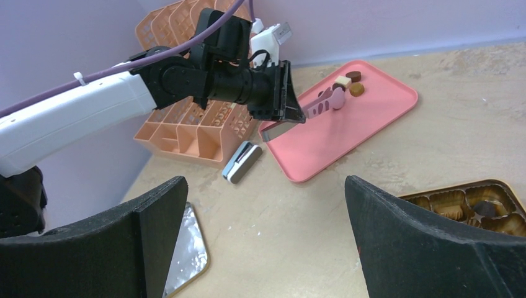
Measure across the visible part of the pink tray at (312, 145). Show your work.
Actual size: about 30.6 cm
Edges: (275, 157), (392, 77)
Apparent size = sqrt((392 - 275)^2 + (157 - 77)^2) = 142 px
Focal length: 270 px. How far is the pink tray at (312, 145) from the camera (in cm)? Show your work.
Distance = focal length * actual size / apparent size = 270 * 30.6 / 142 = 58.2 cm
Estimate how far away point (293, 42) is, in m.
0.728
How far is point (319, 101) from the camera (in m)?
0.547
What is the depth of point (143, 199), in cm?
10.5
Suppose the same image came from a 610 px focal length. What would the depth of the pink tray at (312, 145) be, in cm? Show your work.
Distance = focal length * actual size / apparent size = 610 * 30.6 / 142 = 131.5 cm
